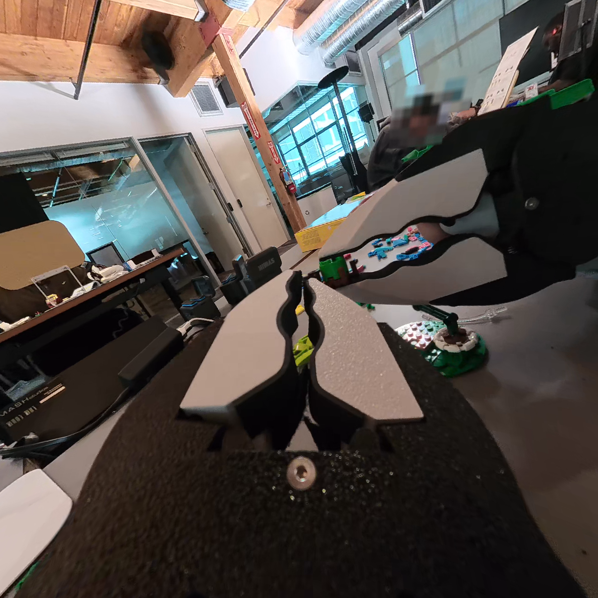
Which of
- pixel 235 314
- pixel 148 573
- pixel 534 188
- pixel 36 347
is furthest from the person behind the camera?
pixel 36 347

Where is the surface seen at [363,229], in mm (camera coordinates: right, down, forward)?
(34, -37, 133)

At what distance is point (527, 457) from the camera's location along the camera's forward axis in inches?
4.93

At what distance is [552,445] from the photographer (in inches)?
4.94

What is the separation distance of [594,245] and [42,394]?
0.627m

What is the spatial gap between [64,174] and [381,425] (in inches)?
176.88

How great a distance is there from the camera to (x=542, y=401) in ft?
0.474

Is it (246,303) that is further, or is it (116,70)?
(116,70)

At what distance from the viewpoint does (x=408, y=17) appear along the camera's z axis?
4.451 meters

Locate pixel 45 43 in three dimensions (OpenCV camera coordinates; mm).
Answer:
(-2837, -2868, 2813)

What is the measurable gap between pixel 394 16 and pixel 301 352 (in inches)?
270.62

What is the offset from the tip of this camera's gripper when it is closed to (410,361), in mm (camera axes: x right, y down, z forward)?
(35, 30, -64)

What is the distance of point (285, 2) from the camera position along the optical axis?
10.737 ft

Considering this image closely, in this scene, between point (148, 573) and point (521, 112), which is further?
point (521, 112)

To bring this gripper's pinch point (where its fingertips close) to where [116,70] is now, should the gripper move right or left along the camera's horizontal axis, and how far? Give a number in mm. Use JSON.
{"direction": "left", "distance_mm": 2403}

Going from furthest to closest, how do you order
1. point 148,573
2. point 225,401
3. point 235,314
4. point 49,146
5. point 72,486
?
1. point 49,146
2. point 72,486
3. point 235,314
4. point 225,401
5. point 148,573

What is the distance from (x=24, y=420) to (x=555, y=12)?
614.8 cm

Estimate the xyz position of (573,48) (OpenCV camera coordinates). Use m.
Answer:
(1.962, -1.795, 1.795)

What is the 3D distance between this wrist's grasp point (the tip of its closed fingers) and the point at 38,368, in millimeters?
1845

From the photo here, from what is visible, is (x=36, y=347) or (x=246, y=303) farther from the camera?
(x=36, y=347)

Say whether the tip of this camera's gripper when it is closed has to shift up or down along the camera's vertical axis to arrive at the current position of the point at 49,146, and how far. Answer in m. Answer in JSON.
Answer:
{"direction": "up", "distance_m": 1.717}

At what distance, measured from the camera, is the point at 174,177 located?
473.9cm

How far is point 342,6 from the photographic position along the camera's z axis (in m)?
3.567

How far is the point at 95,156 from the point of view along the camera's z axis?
10.806 feet

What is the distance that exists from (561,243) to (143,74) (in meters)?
5.202

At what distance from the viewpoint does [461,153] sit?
12.2 cm

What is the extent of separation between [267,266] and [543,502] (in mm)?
443
